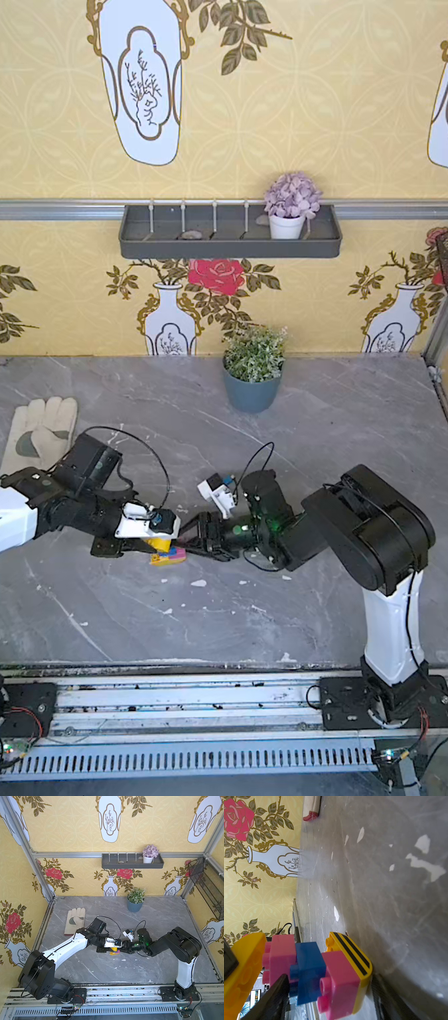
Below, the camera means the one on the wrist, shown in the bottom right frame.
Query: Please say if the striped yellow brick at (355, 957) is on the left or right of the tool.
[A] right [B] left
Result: [A] right
